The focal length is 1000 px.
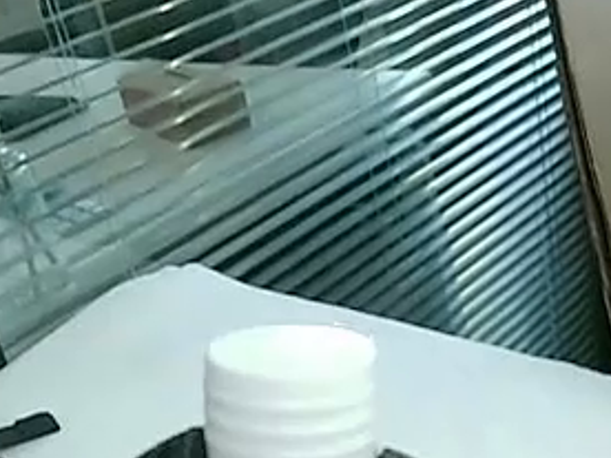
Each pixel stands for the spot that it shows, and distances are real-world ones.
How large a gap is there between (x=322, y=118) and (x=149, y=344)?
1.288 ft

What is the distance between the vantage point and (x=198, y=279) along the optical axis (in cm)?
74.8

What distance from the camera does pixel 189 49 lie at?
0.873 meters

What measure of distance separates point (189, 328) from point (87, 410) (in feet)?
0.319

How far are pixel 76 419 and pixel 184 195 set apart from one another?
0.307m

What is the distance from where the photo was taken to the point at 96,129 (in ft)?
2.667

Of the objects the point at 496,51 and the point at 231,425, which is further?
the point at 496,51

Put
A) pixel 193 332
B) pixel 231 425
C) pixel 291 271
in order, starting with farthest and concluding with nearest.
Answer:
pixel 291 271
pixel 193 332
pixel 231 425

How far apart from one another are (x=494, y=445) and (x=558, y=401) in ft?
0.158

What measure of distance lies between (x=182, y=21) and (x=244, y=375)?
0.771 metres

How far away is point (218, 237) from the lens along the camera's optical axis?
0.920 m

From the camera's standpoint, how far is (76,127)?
80.1 cm

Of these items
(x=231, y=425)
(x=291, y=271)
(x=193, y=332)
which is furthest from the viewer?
(x=291, y=271)

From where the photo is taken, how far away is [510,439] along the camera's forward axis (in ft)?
1.700

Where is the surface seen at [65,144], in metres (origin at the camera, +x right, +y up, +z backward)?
(-0.189, 0.066, -0.796)

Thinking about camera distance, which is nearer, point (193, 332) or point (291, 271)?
point (193, 332)

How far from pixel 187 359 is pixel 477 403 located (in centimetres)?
20.3

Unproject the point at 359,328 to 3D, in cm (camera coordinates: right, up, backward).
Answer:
(3.5, -6.5, -64.3)

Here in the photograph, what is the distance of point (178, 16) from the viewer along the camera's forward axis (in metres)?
0.861

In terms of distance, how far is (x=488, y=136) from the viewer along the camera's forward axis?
1216 millimetres

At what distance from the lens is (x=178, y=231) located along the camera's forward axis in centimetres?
88.6

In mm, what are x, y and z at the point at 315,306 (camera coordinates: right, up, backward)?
(7, -53, -685)
